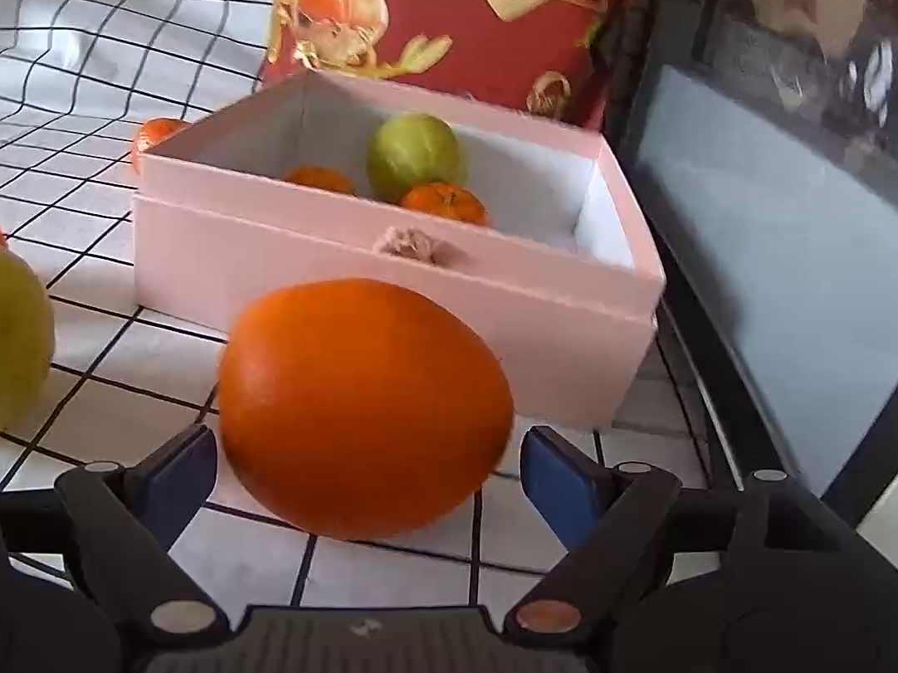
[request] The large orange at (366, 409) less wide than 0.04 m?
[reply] No
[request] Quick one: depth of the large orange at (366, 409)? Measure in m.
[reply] 0.134 m
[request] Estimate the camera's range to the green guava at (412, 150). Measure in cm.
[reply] 32.9 cm
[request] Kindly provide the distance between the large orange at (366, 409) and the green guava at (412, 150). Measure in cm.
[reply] 22.1 cm
